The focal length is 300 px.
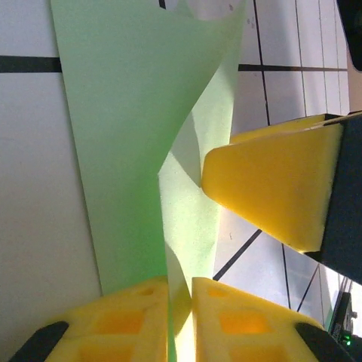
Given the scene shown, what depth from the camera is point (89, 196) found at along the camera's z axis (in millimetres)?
88

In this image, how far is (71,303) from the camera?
0.273 ft

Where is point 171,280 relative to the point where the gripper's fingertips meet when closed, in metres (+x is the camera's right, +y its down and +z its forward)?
(-0.003, -0.001, 0.008)

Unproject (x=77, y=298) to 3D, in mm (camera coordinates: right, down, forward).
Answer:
(-30, 34, 85)

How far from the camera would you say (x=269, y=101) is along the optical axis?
209 mm

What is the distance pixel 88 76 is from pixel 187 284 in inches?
3.09

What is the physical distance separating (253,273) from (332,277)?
0.848 feet

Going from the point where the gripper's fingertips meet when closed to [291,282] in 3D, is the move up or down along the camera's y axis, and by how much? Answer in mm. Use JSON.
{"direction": "down", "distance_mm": 49}

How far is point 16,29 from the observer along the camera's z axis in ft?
0.236

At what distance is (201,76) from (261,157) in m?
0.069

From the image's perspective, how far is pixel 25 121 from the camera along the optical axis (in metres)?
0.073

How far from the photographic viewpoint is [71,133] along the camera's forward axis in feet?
0.276

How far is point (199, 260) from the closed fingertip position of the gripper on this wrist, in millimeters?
31

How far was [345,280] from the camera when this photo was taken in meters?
0.464

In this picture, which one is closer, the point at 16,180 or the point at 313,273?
the point at 16,180

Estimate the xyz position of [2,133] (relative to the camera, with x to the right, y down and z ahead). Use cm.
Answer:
(-4.2, -1.1, 6.9)

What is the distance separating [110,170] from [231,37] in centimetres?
11.4

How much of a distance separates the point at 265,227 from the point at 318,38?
0.329 metres

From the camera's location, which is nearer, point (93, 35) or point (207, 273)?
point (93, 35)

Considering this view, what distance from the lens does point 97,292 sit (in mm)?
91

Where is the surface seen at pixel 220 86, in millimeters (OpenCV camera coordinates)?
(20, -48, 151)

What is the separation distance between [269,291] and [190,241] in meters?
0.114

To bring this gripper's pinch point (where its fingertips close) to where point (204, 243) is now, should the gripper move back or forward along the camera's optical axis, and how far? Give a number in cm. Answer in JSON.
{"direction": "forward", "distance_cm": 3.3}

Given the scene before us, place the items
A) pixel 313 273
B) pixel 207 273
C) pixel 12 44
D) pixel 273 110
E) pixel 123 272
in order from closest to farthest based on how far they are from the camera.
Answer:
pixel 12 44, pixel 123 272, pixel 207 273, pixel 273 110, pixel 313 273

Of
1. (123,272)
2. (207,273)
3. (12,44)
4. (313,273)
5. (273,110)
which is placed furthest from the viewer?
(313,273)

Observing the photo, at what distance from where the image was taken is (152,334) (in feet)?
0.197

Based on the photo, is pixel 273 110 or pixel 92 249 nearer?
pixel 92 249
